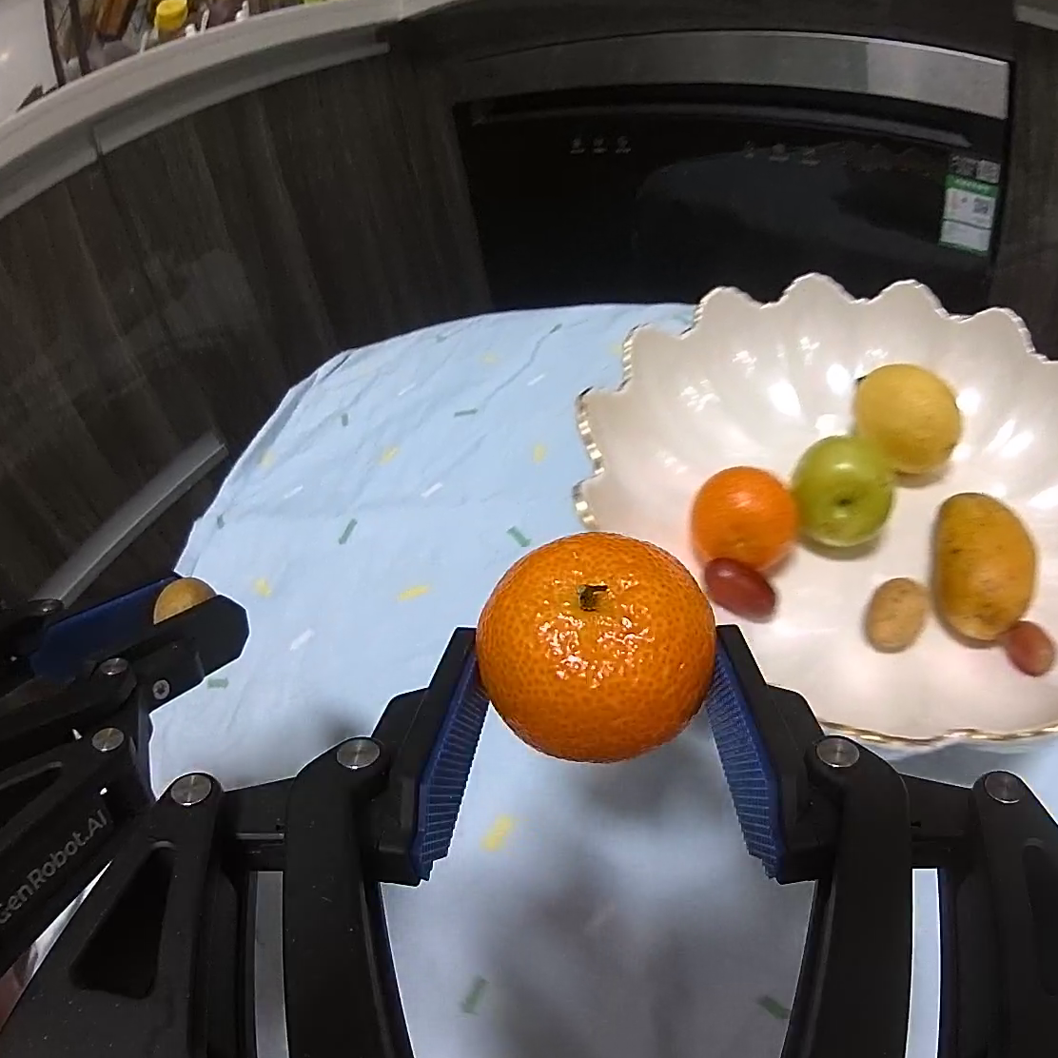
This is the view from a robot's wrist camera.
how far apart the mandarin seen at (594, 640) and the scalloped white bowl seen at (753, 383)
25 centimeters

Which sits further from the lens, the green apple seen at (842, 481) or the scalloped white bowl seen at (753, 383)?
the scalloped white bowl

How wide is the mandarin seen at (594, 640), so I know how far to open the claw?
4 centimeters

